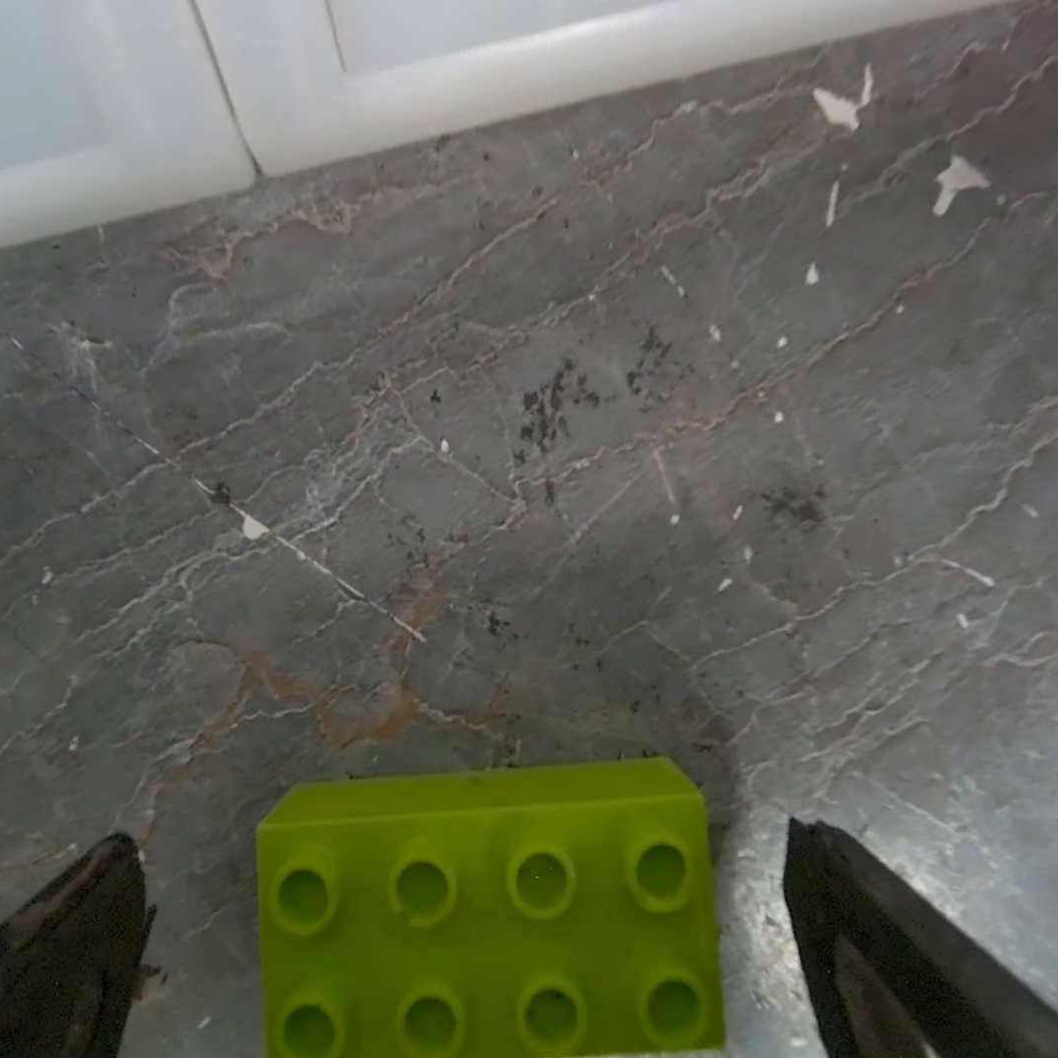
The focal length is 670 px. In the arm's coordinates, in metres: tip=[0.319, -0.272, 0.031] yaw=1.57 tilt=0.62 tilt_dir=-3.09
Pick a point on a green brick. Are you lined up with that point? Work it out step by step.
Green brick: at (485, 913)
Going straight down, the gripper lands at: (469, 888)
Gap right in the picture: about 0.002 m
Gap up in the picture: about -0.003 m
Picture right, in the arm's axes = (cos(yaw), sin(yaw)) = (cos(1.57), sin(1.57)) = (0.001, 1.000)
Picture up, in the arm's axes = (-sin(yaw), cos(yaw)) = (-1.000, 0.001)
Move = gap right * picture right + gap up * picture up = 0.002 * (0.001, 1.000) + (-0.003) * (-1.000, 0.001) = (0.003, 0.002) m
New position = tip + move = (0.319, -0.272) + (0.003, 0.002) = (0.322, -0.270) m
Length of the move = sqrt(0.003^2 + 0.002^2) = 0.004 m
Lined up (within 0.02 m)? 0.004 < 0.02, so yes
